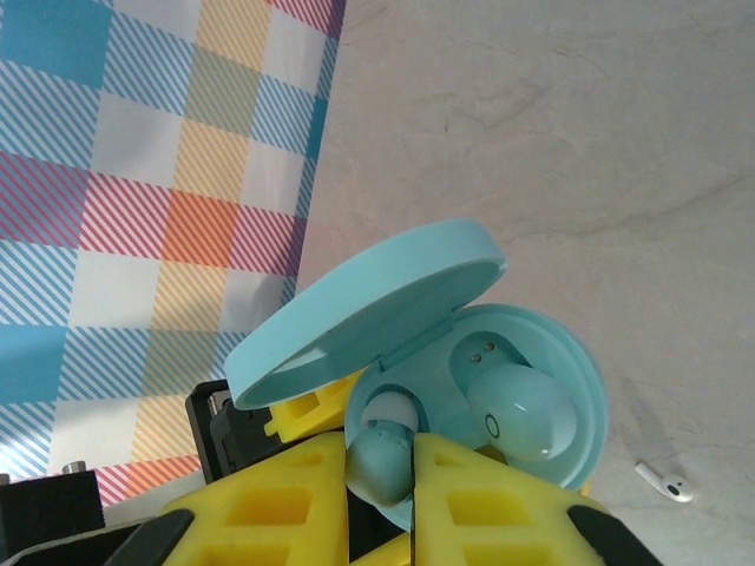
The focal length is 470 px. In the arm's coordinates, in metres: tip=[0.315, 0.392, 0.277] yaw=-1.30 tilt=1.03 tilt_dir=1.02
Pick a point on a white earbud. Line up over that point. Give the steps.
White earbud: pixel (673, 486)
Going straight down, the gripper lands at: (723, 410)
Error right in the image ≈ -0.029 m
Error up in the image ≈ -0.043 m
Image right, in the arm's axes = (cos(yaw), sin(yaw)) = (cos(-1.30), sin(-1.30)) = (0.267, -0.964)
Image up, in the arm's axes = (-sin(yaw), cos(yaw)) = (0.964, 0.267)
Move = error right * image right + error up * image up = -0.029 * (0.267, -0.964) + (-0.043) * (0.964, 0.267) = (-0.049, 0.016) m
New position = tip + move = (0.315, 0.392) + (-0.049, 0.016) = (0.266, 0.408) m
Distance to move = sqrt((-0.049)^2 + 0.016^2) = 0.052 m
Already lined up (within 0.02 m)? 0.052 >= 0.02, so no
